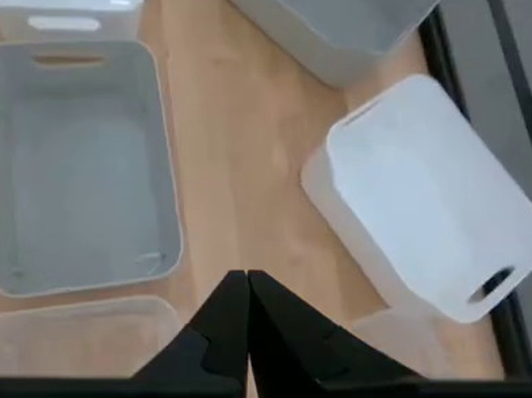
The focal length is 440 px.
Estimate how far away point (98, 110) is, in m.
0.408
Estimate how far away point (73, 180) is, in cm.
39.0
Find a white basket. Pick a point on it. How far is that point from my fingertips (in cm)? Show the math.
Where the fingertips would meet: pixel (246, 287), depth: about 10.9 cm
White basket: pixel (439, 225), depth: about 44.2 cm
Forward = object depth - fingertip depth = 44.2 - 10.9 = 33.3 cm
Right of the fingertips: about 22.8 cm
Down from the fingertips: about -0.5 cm
Straight-line distance = sqrt(forward^2 + right^2 + down^2) = sqrt(33.3^2 + 22.8^2 + (-0.5)^2) = 40.4 cm
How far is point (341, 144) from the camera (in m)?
0.438
